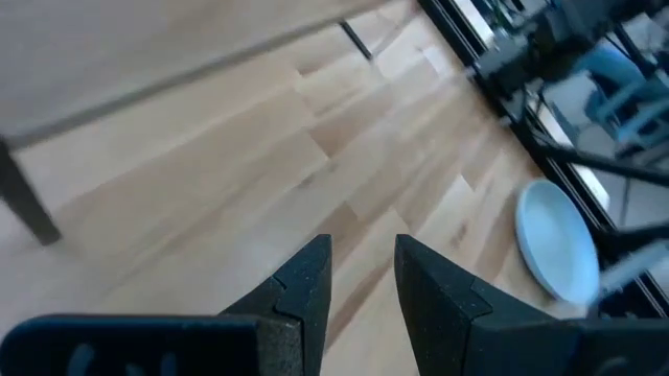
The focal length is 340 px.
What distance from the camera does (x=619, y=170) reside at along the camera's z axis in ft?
1.817

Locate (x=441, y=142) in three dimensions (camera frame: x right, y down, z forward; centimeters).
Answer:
(15.2, -7.1, 49.1)

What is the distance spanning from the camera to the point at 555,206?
0.581m

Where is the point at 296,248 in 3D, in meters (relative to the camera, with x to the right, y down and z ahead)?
(-0.038, 0.053, 0.318)

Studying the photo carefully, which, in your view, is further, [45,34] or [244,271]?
[244,271]

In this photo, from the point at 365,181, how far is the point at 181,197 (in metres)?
0.197

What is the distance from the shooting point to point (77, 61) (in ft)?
0.440

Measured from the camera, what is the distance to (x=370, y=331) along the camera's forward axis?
0.329m

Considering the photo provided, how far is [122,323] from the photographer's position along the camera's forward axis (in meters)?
0.034

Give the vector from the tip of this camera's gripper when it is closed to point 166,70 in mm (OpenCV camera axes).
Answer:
(-87, -74, 43)

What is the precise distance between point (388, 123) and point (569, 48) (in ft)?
0.966

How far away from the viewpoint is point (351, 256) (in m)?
0.347

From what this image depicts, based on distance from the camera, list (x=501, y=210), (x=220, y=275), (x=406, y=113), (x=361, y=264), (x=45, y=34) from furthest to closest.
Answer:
(x=501, y=210) > (x=406, y=113) > (x=361, y=264) > (x=220, y=275) > (x=45, y=34)

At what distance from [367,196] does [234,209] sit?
5.96 inches

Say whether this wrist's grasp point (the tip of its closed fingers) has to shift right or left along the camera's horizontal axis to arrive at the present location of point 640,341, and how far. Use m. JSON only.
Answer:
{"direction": "right", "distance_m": 0.022}

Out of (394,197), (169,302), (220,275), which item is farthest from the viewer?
(394,197)

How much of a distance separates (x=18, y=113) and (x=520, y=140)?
2.213ft

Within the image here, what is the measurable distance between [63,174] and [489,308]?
29.0 cm

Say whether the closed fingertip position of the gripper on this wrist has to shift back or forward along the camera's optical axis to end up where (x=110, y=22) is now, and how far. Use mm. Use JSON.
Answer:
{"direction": "forward", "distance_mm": 36}

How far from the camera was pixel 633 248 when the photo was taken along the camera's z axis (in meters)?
0.592

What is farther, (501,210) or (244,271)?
(501,210)

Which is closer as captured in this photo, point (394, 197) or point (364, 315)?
point (364, 315)

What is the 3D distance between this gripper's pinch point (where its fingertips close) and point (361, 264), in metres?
0.246

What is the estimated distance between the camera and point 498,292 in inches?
2.66

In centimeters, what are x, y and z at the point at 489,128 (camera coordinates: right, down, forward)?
(26.1, -10.7, 57.5)

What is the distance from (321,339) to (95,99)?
128 millimetres

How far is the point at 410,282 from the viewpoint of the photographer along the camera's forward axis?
0.288 feet
